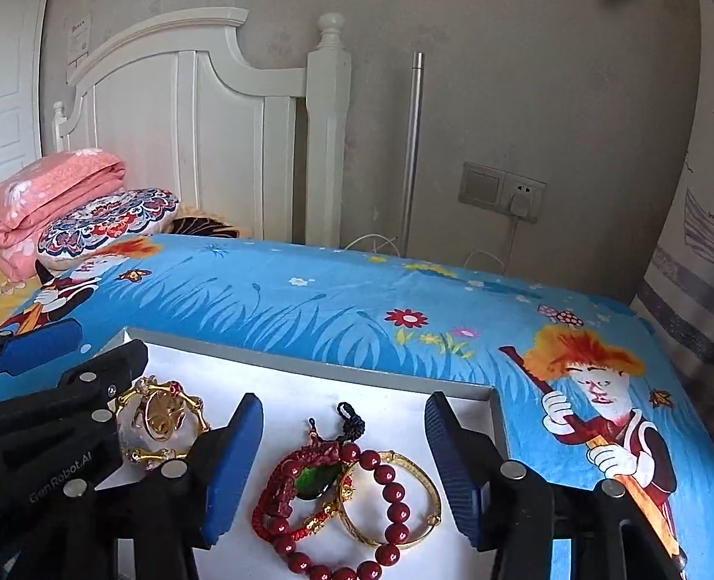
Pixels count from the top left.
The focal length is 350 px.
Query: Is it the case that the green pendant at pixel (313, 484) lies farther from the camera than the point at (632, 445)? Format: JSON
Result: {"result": false}
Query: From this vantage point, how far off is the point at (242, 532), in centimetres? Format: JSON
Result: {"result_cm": 15.0}
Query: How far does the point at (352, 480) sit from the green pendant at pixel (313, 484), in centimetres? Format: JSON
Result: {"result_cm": 2.3}
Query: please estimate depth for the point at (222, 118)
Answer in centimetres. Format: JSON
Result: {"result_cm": 79.8}
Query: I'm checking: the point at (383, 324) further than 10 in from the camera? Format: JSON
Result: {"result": true}
